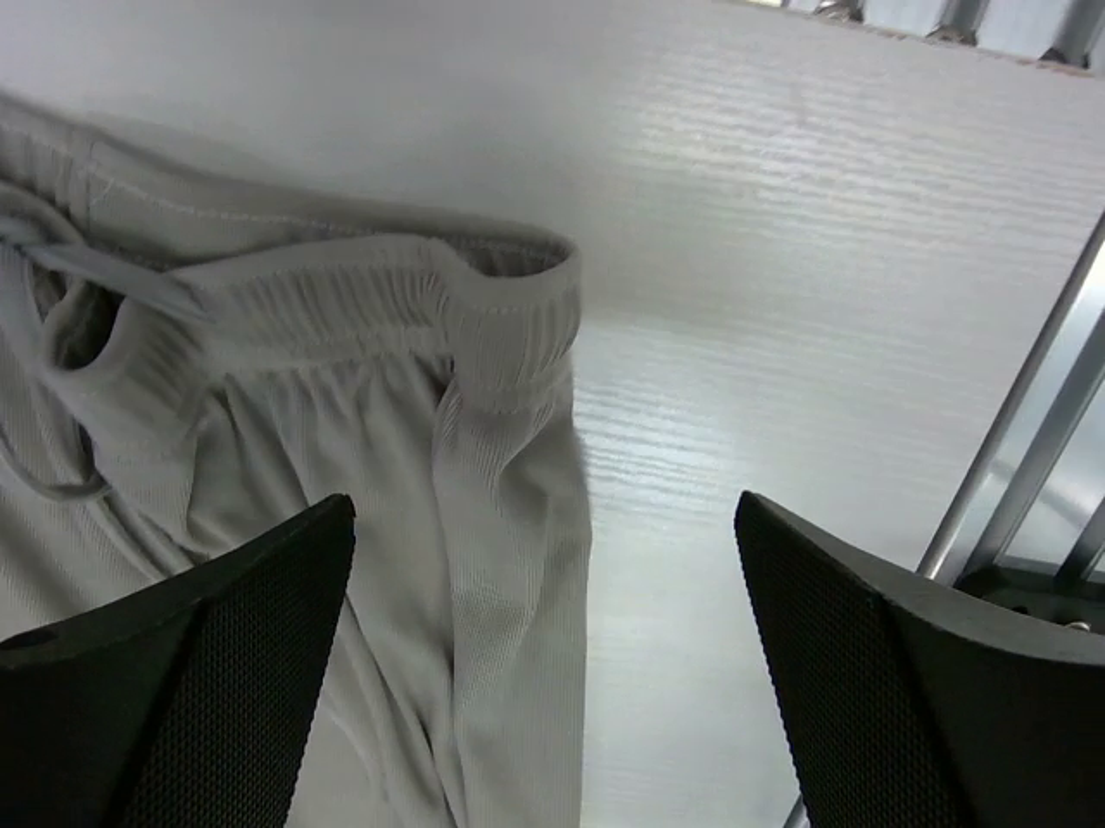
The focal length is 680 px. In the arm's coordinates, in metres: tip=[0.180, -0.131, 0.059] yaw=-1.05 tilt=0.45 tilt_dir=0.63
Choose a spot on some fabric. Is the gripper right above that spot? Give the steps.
Fabric: pixel (313, 345)
Going straight down, the gripper lands at: (549, 432)
Error right in the image ≈ -0.064 m
Error up in the image ≈ 0.024 m
Image right, in the arm's axes = (cos(yaw), sin(yaw)) = (cos(-1.05), sin(-1.05)) = (0.498, -0.867)
Image up, in the arm's axes = (-sin(yaw), cos(yaw)) = (0.867, 0.498)
Move = error right × image right + error up × image up = -0.064 × (0.498, -0.867) + 0.024 × (0.867, 0.498) = (-0.011, 0.067) m
Target = tip + move = (0.180, -0.131) + (-0.011, 0.067) = (0.169, -0.064) m
Length of the move = √((-0.011)² + 0.067²) = 0.068 m
Lined up (within 0.02 m)? 0.068 ≥ 0.02, so no
